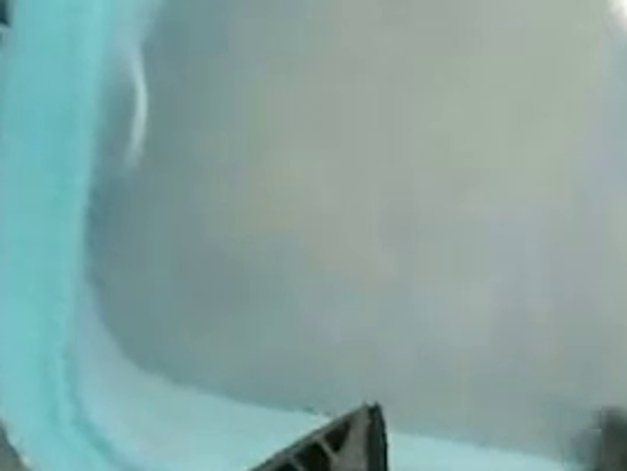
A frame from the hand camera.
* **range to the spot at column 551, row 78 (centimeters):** 13.5
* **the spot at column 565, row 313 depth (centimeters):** 13.9
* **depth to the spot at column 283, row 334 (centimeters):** 14.3
